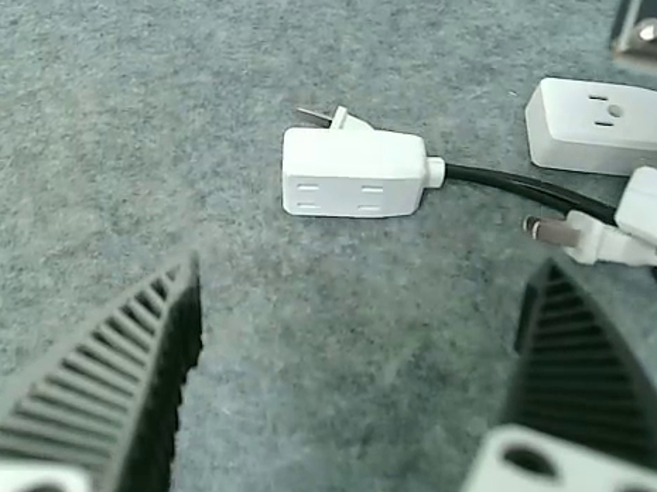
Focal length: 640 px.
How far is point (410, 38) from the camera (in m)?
0.29
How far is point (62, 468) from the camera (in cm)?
7.3
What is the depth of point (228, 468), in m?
0.20
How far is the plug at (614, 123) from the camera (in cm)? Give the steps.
Real size ~ 3.3 cm
Edge pixels: (609, 173), (618, 85)
Apparent size = sqrt((618 - 609)**2 + (173 - 85)**2) = 88 px
Distance from the camera = focal length * real size / apparent size = 640 * 3.3 / 88 = 24.0 cm
